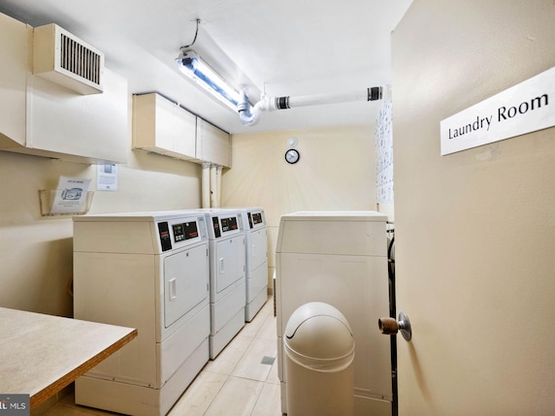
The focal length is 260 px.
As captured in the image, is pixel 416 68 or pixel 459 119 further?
pixel 416 68

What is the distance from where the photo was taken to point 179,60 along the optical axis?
170 centimetres

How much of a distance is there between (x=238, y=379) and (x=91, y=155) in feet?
6.50

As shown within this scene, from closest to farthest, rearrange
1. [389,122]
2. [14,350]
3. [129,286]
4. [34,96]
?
[14,350]
[34,96]
[129,286]
[389,122]

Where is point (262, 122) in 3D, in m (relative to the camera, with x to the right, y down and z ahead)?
(-0.21, -1.15, 3.55)

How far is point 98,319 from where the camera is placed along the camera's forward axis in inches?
69.5

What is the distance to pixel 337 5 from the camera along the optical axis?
144 centimetres

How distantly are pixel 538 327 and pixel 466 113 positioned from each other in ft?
1.42

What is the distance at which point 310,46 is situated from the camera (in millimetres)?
1836

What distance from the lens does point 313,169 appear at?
3853 millimetres

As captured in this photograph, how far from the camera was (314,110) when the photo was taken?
311cm

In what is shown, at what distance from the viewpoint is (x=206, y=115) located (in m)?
3.23

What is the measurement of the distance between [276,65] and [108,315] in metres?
2.18

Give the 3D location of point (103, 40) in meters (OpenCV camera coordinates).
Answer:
(-1.13, -1.09, 1.69)

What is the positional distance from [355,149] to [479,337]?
11.1ft

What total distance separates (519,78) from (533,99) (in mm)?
59

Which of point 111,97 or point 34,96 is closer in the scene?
point 34,96

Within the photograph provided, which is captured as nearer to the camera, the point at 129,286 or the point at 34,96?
the point at 34,96

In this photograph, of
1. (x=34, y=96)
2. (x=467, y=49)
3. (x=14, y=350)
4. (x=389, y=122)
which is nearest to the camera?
(x=467, y=49)

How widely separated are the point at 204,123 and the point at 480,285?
333 cm

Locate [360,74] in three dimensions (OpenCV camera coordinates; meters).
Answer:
(0.70, -1.13, 2.24)

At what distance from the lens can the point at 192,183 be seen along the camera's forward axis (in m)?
3.60

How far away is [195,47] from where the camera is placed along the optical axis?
5.68ft
